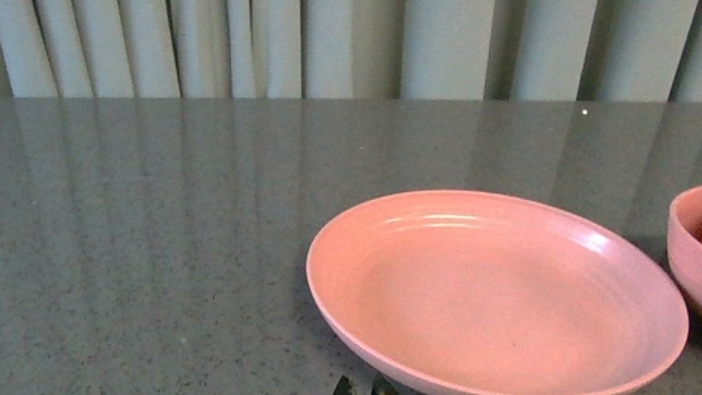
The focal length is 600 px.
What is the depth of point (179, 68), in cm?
68.1
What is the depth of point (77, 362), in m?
0.298
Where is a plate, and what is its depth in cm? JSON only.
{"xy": [492, 301], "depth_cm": 33.9}
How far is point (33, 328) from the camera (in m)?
0.323
